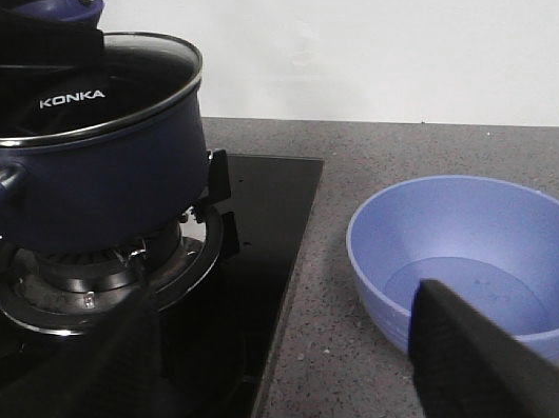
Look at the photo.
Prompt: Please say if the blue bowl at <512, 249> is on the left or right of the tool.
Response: right

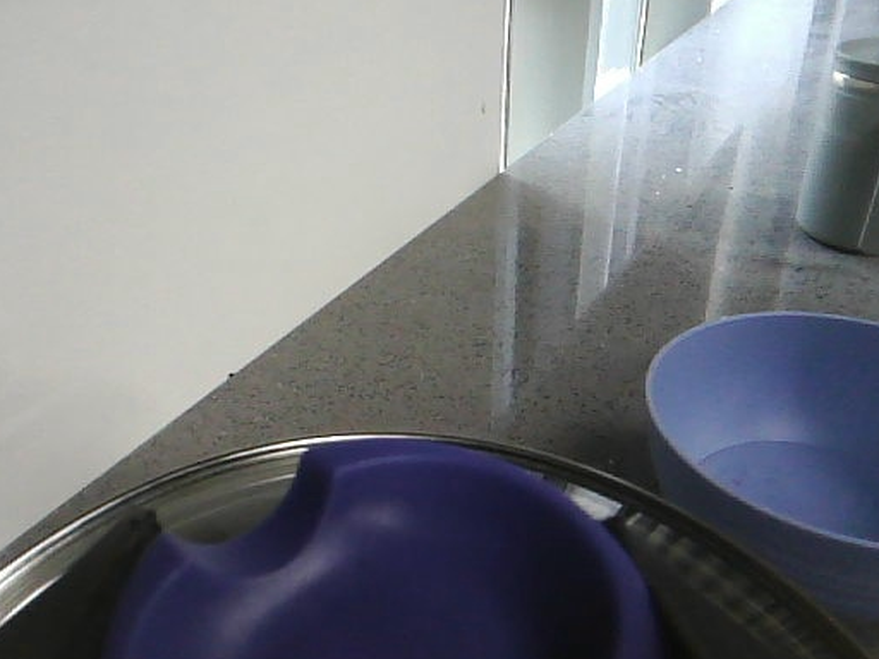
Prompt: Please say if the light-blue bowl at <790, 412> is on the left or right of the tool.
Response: right

